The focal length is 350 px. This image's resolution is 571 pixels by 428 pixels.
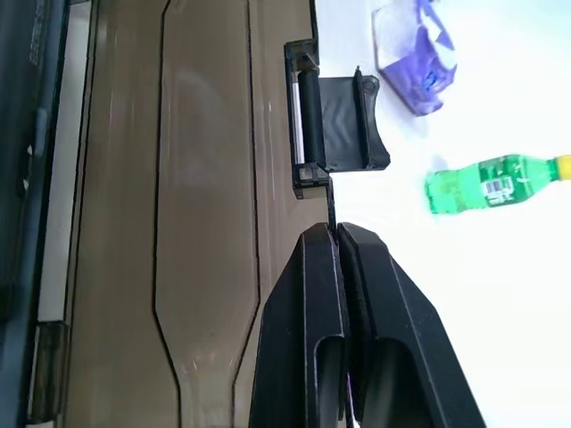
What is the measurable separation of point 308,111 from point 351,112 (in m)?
0.015

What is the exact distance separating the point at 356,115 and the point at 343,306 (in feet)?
0.229

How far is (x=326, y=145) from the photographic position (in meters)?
0.108

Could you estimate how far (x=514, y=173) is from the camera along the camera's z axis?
1.292ft

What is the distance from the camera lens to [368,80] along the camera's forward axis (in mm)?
116

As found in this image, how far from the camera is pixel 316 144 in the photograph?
0.108 m

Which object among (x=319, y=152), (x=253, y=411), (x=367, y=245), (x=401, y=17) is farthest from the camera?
(x=401, y=17)

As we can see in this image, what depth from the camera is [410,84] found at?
1.423ft

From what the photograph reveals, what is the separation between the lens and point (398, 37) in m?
0.396

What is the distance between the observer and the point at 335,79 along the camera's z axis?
11.5cm

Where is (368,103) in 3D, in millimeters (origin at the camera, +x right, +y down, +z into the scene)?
(28, -36, 114)

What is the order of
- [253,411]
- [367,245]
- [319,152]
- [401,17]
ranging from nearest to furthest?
[253,411] < [367,245] < [319,152] < [401,17]

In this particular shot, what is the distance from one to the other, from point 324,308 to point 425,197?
0.417 m

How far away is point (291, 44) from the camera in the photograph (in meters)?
0.112

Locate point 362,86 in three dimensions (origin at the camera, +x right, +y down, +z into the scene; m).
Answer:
(0.026, -0.042, 0.115)

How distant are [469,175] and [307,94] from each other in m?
0.375

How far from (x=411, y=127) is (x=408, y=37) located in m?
0.118

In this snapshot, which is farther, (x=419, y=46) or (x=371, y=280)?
(x=419, y=46)

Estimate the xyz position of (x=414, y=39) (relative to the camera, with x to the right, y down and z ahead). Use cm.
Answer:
(15.0, -19.8, 39.7)

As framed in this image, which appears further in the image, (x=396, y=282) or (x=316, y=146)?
(x=316, y=146)

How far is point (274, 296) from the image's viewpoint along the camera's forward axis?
6.8 cm

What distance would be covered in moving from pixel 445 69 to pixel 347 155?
41.5 centimetres

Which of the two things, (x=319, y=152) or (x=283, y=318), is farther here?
(x=319, y=152)
